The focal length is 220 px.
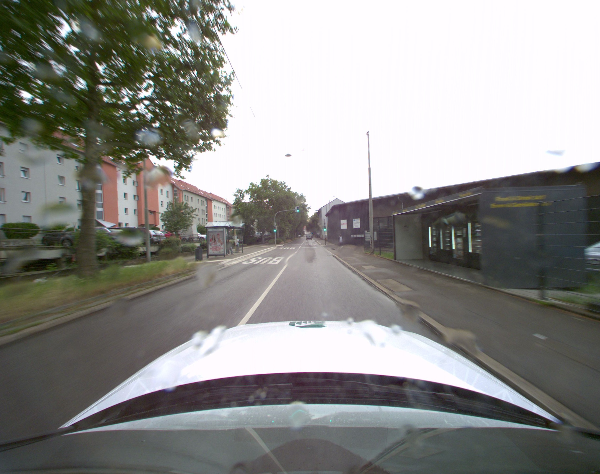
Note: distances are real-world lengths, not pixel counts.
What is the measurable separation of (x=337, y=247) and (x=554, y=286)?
76.8 feet

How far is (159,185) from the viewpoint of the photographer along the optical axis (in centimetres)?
975

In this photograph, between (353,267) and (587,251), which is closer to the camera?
(587,251)

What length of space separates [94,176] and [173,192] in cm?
5443

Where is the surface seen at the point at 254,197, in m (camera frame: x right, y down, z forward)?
(-9.84, -7.43, 44.33)

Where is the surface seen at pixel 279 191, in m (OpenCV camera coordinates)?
(-5.10, -8.91, 45.73)

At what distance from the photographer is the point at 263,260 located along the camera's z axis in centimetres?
1488

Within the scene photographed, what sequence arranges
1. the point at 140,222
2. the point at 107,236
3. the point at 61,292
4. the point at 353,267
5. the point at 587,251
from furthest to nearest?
1. the point at 140,222
2. the point at 107,236
3. the point at 353,267
4. the point at 587,251
5. the point at 61,292

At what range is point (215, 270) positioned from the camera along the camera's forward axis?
33.7 feet

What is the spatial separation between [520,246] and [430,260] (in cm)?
528

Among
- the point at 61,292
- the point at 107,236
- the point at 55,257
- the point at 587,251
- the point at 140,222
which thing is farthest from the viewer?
the point at 140,222

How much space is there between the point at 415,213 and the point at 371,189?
15.2 ft

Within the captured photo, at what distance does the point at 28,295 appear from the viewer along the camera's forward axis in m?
4.59

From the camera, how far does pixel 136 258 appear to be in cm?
1686

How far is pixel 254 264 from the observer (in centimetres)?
1253

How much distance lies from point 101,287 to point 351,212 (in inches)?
1062

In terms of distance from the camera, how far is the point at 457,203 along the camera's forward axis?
8.51 m

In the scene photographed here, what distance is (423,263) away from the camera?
11.8 m

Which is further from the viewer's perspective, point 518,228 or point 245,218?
point 245,218

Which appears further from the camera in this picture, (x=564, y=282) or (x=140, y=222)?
(x=140, y=222)

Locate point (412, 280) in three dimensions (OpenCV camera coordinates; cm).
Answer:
(336, 137, 695)

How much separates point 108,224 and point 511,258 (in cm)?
4556

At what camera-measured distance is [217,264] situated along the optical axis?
11.5 metres
